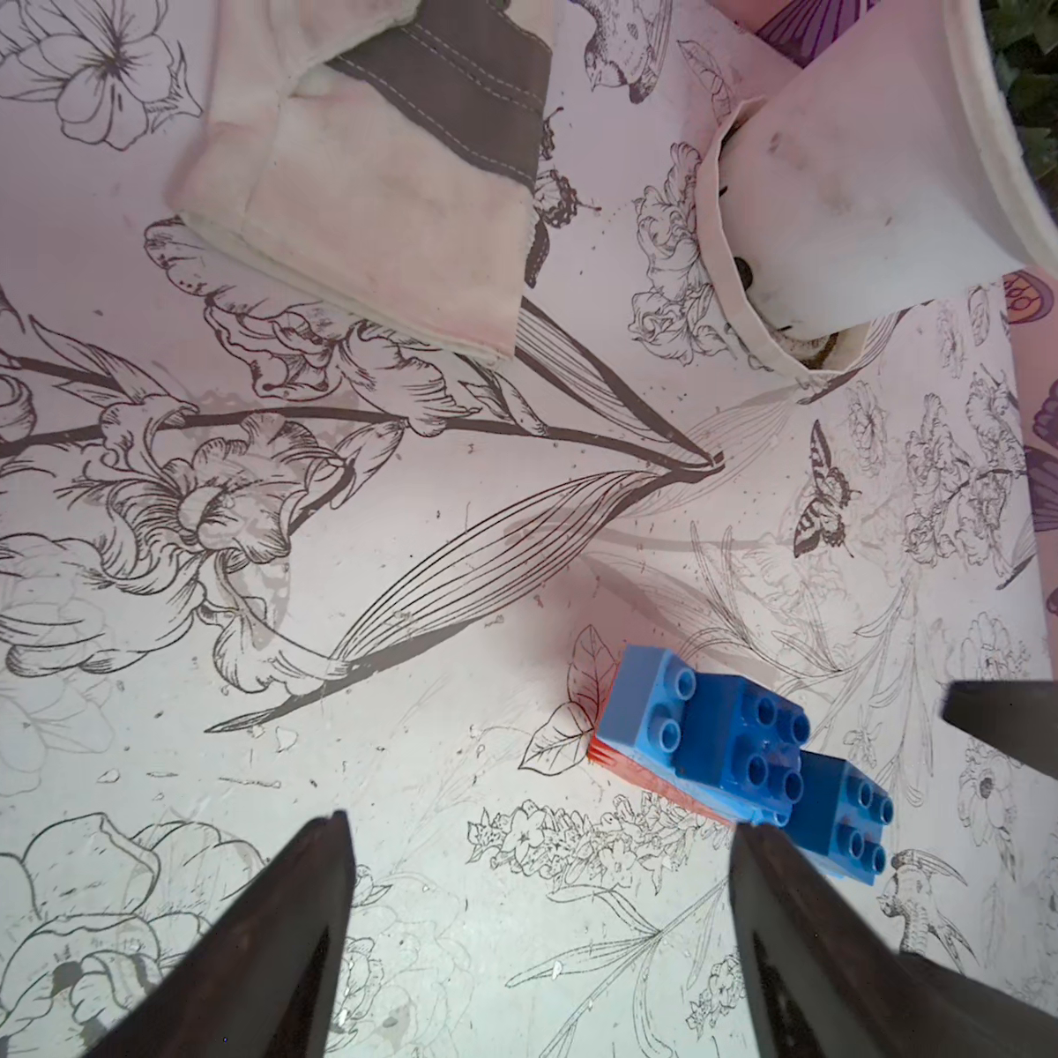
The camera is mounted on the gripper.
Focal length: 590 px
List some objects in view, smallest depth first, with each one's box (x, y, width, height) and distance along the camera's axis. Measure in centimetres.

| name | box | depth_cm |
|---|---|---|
| blue toy building block | [597, 646, 214, 179] | 18.4 |
| blue toy building block | [782, 751, 113, 134] | 20.4 |
| beige cloth | [174, 0, 361, 358] | 21.6 |

